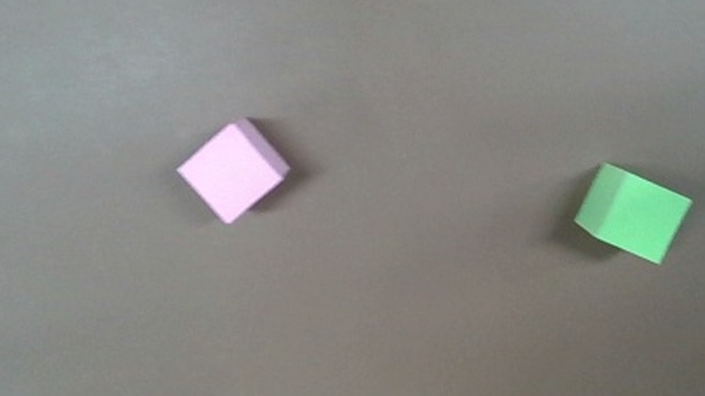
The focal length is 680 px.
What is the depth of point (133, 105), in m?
0.590
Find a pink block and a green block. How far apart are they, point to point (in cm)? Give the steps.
Pink block: pixel (234, 168), depth ≈ 54.2 cm
Green block: pixel (630, 211), depth ≈ 55.8 cm
Difference in the image plane ≈ 32.5 cm
Depth difference = 55.8 − 54.2 = 1.6 cm
Straight-line distance = √(difference in the image plane² + depth difference²) = √(32.5² + 1.6²) = 32.5 cm
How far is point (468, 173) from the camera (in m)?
0.612
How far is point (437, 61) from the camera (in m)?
0.591
